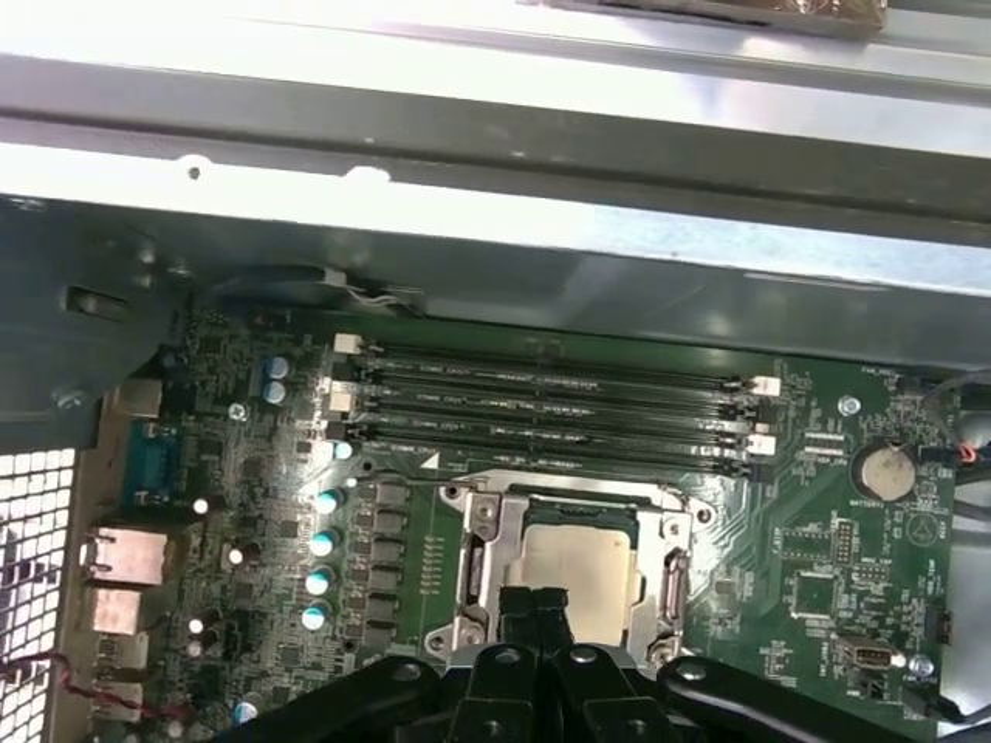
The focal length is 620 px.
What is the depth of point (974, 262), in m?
0.083
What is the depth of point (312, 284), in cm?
19.0
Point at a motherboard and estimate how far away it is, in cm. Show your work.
Pixel: (342, 479)
Endpoints: (109, 524), (948, 526)
Size in the image = √((948 - 109)² + (526 - 524)²) = 839 px
True size ≈ 30.1 cm
Depth = focal length × true size / size in the image = 620 × 30.1 / 839 = 22.2 cm
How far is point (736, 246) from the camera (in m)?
0.082
